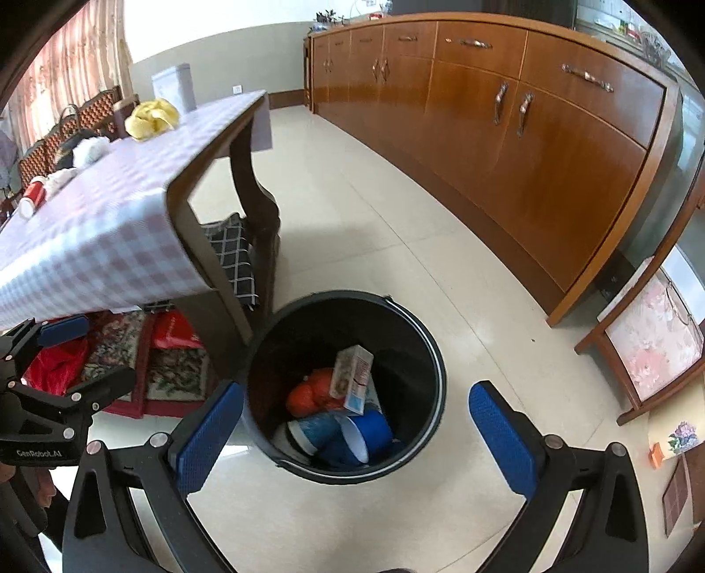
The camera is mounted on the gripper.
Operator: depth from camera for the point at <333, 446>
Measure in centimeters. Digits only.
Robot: 41.1
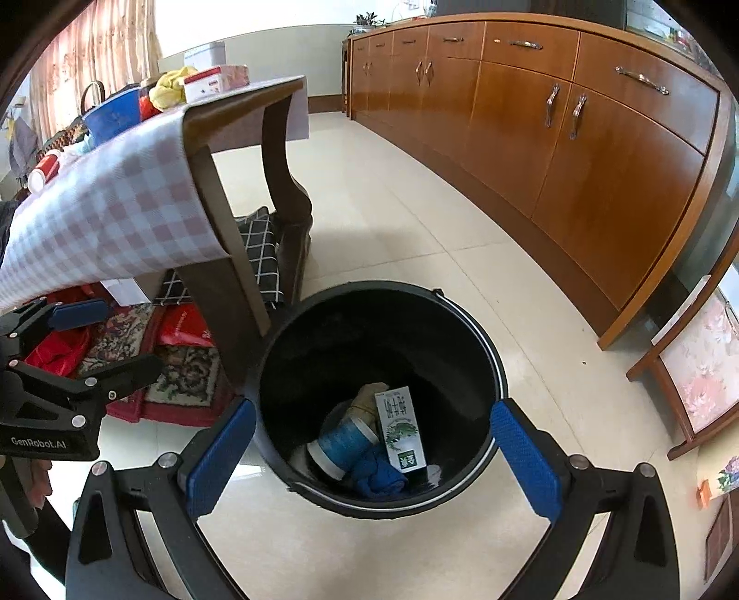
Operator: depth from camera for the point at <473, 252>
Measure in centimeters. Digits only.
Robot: 76.1
